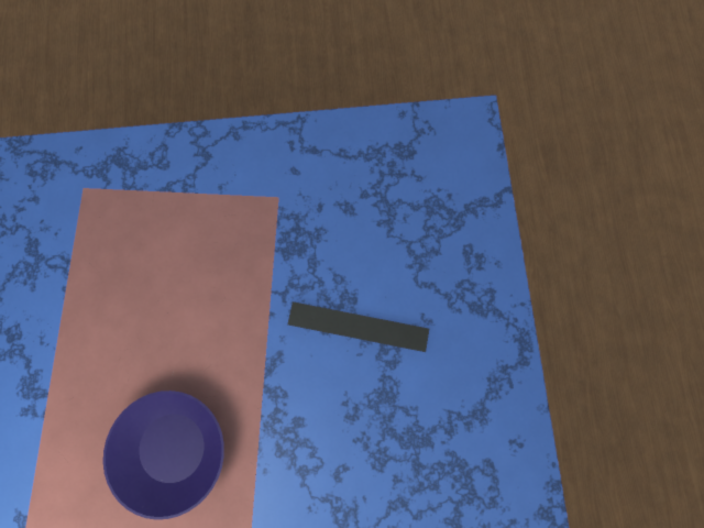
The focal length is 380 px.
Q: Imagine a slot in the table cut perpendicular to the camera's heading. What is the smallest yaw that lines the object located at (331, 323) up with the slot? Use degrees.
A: 11
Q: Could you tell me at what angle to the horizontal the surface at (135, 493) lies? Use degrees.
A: 38
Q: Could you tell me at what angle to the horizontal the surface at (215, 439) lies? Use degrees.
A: 37
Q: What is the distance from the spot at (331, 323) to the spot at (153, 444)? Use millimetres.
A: 270
